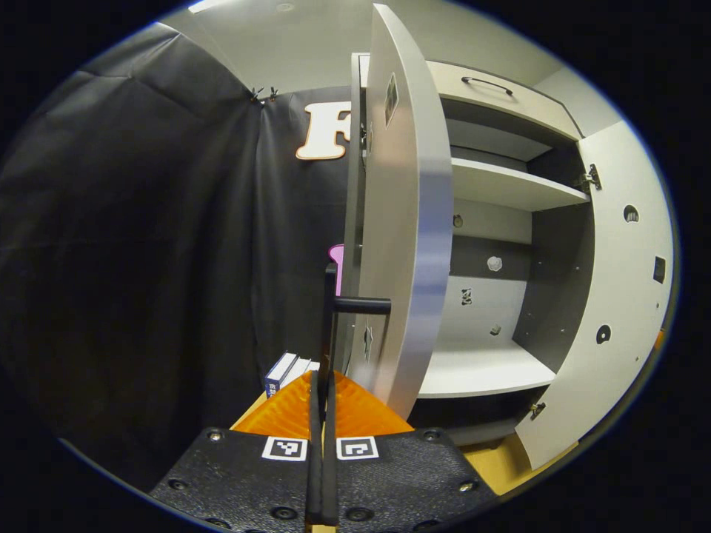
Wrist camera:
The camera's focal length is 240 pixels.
> I'd like the distance from the camera to the shelves located at (501, 185). Give it in cm.
37.4 cm
> Tell me which of pixel (276, 369) and pixel (495, 267) sits nearer to the lens.
pixel (276, 369)
> Depth of pixel (272, 174) from the viewer (cm)?
73.5 cm
